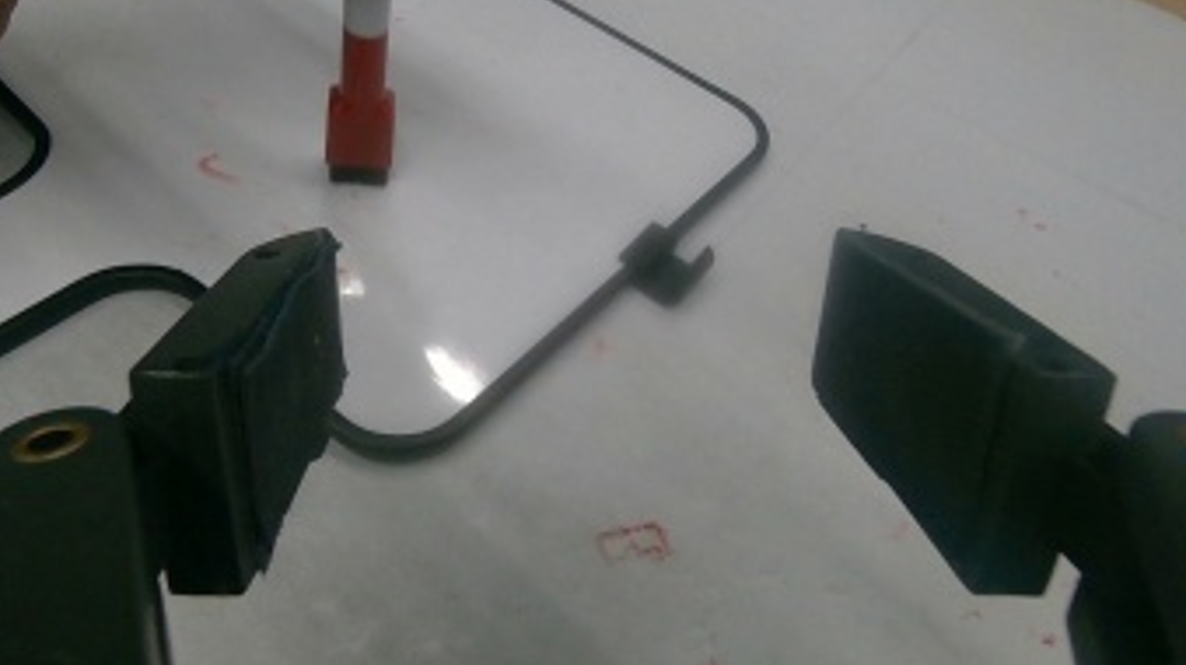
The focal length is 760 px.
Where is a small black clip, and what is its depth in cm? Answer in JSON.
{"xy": [666, 274], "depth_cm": 19.0}
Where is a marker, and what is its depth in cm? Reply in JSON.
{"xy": [358, 110], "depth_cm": 18.0}
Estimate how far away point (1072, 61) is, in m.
0.288
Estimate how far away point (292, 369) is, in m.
0.082
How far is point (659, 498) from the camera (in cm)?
15.5
